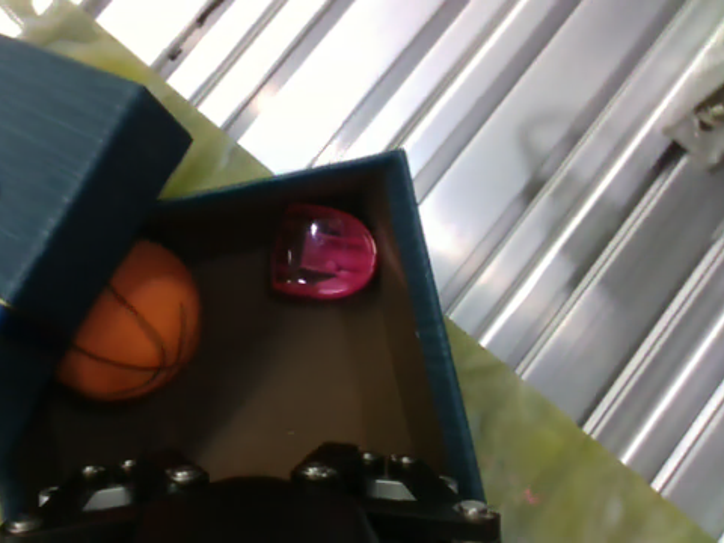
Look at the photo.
Check this for me: is the pink toy wider than 3 cm? Answer: yes
Image-space vertical direction needed to move the orange basketball onto the pink toy: up or down? Answer: up
Going by the photo, to move the pink toy to where the orange basketball is, would you go right or left? Answer: left
